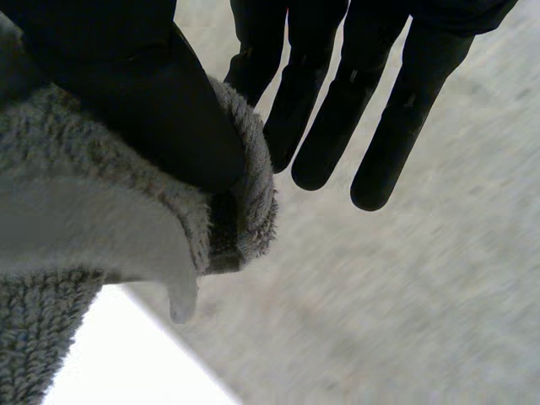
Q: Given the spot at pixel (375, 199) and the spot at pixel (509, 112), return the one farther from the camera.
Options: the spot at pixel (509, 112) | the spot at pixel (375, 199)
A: the spot at pixel (509, 112)
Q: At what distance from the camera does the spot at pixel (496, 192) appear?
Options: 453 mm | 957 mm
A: 453 mm
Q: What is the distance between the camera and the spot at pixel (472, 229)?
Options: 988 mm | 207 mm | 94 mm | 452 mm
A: 452 mm
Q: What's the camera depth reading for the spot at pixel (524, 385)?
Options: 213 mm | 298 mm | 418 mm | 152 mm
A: 418 mm
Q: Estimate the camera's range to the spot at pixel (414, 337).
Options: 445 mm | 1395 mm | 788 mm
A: 445 mm
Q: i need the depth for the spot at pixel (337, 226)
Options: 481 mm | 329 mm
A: 481 mm
